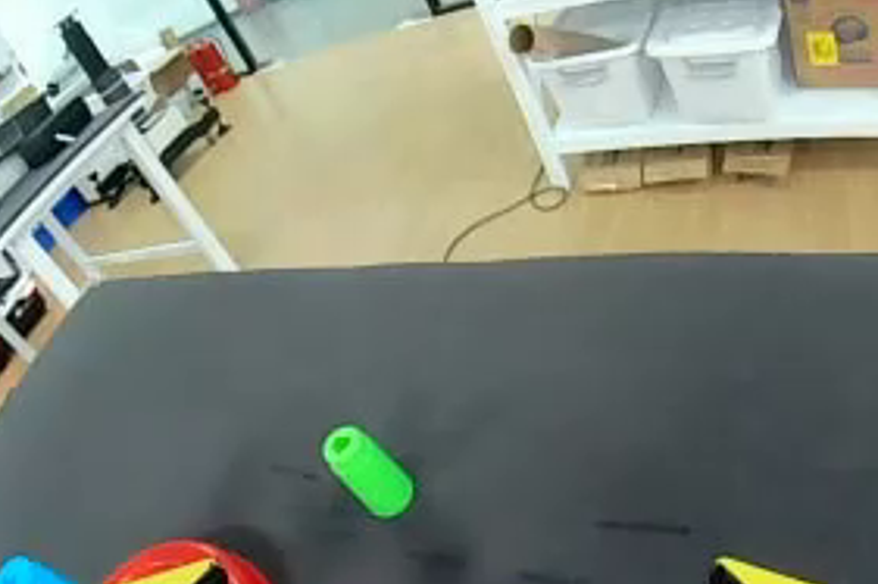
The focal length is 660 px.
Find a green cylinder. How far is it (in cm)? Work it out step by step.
Pixel: (373, 473)
Edge pixels: (331, 434), (404, 506)
Size in pixels = sqrt((404 - 331)^2 + (506 - 434)^2) = 103 px
Actual size: about 5.5 cm
Depth = focal length * actual size / size in pixels = 660 * 5.5 / 103 = 35.2 cm
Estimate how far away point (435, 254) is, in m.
1.781
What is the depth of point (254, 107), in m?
3.456
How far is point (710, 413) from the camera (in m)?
0.316
